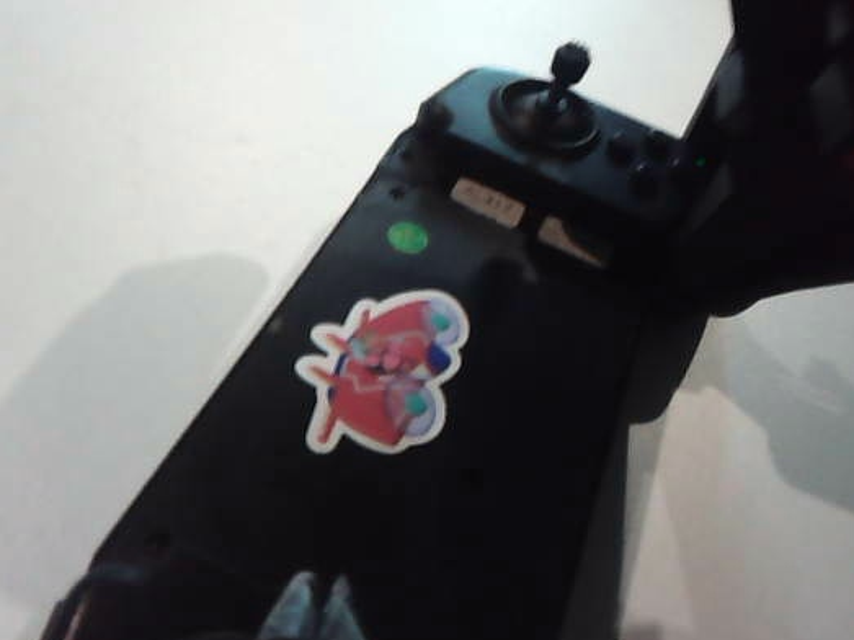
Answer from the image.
The real-world width of the red-white sticker at (384, 368) is close to 3.3 centimetres.
